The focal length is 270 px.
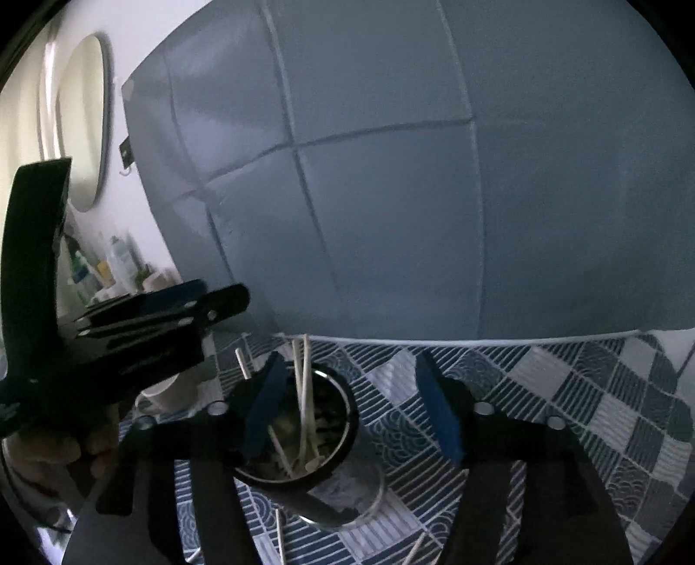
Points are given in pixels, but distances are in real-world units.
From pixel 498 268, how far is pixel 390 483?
0.286m

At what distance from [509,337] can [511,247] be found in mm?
153

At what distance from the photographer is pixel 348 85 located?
0.232 m

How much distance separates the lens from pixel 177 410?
0.360 meters

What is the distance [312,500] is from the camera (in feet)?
0.454

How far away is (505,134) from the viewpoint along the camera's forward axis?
0.689 feet

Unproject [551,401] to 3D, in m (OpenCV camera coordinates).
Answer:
(0.271, 0.148, 0.252)

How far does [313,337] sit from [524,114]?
0.468m

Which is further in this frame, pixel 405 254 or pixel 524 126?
pixel 405 254

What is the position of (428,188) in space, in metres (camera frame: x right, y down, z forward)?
(0.092, -0.112, 0.274)

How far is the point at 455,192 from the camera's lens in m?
0.266

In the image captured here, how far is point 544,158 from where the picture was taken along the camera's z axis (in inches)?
8.09

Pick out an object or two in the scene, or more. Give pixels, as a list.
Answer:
- dark holder cup [343,417]

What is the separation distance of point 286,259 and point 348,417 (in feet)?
0.928

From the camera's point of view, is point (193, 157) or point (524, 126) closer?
point (524, 126)

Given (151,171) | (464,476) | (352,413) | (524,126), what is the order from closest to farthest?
(352,413) → (524,126) → (464,476) → (151,171)

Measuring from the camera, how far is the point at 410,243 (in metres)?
0.319

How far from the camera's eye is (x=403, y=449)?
270mm
